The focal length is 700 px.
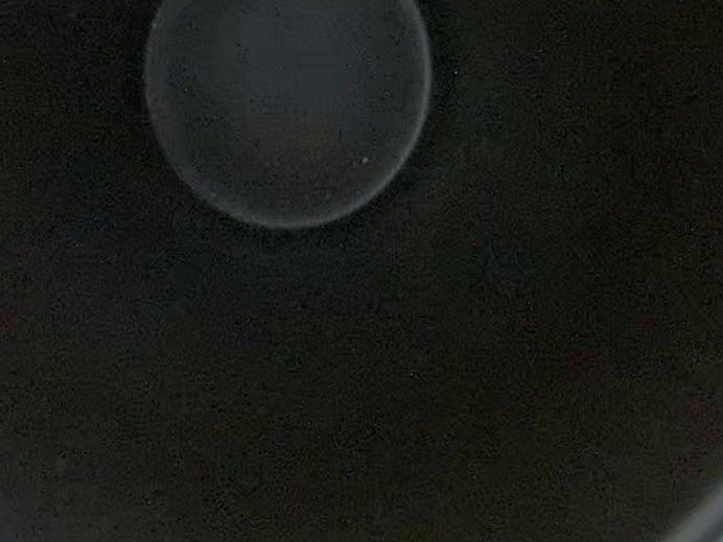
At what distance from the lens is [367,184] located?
15.0cm

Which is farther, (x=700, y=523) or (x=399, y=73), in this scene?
(x=399, y=73)

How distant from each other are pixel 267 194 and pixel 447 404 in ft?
0.24

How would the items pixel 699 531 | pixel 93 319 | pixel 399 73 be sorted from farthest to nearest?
1. pixel 399 73
2. pixel 93 319
3. pixel 699 531

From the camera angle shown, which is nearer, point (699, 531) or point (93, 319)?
point (699, 531)

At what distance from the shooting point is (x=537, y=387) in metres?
0.08

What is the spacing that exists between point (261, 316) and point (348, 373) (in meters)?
0.02

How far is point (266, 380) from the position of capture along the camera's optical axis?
99mm

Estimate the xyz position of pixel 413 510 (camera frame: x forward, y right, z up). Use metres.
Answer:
(0.075, 0.004, -0.021)

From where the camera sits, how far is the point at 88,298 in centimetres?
9.2

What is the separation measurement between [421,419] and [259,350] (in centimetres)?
3.0

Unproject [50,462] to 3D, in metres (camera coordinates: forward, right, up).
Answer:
(0.069, -0.031, -0.017)

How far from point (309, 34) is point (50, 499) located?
10.2 cm

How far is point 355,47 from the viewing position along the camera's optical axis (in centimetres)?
14.4

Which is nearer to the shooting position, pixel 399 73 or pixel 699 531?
pixel 699 531

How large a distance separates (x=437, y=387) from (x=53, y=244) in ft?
0.17

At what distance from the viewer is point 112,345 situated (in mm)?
89

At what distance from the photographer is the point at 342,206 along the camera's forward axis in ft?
0.50

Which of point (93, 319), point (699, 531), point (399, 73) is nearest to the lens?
point (699, 531)

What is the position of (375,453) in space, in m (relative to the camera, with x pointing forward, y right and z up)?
(0.084, 0.001, -0.018)

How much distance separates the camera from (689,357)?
0.07 meters

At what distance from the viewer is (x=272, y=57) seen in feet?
0.47

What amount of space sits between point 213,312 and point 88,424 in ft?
0.12
